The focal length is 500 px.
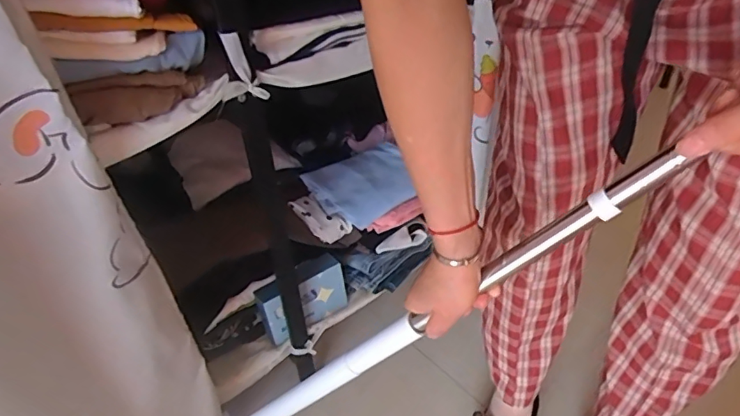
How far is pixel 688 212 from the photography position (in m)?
0.503

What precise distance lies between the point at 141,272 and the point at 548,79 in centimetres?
46.2

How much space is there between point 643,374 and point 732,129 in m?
0.430

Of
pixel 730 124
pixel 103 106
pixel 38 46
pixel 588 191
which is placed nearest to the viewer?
pixel 730 124

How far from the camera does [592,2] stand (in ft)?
1.476

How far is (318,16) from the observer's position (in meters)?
0.615

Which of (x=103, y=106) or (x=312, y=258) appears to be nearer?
(x=103, y=106)

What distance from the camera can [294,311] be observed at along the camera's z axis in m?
0.826

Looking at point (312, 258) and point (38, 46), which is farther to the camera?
point (312, 258)

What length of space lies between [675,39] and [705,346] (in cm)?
34.7

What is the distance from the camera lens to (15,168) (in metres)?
0.430

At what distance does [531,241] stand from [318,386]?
317mm

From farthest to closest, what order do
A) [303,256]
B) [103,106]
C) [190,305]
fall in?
1. [303,256]
2. [190,305]
3. [103,106]

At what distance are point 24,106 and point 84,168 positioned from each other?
66 mm

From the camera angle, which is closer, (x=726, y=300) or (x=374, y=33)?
(x=374, y=33)

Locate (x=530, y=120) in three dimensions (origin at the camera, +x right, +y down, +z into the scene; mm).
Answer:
(165, -90, 519)

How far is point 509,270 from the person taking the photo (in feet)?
1.508

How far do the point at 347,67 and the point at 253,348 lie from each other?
489 millimetres

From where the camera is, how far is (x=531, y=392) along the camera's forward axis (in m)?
0.772

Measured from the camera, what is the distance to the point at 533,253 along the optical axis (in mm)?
443

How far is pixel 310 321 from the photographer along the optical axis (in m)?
0.857

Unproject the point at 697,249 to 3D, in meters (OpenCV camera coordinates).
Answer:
(0.327, 0.041, 0.504)

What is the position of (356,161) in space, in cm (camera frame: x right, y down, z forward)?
(-2.6, -8.9, 95.9)
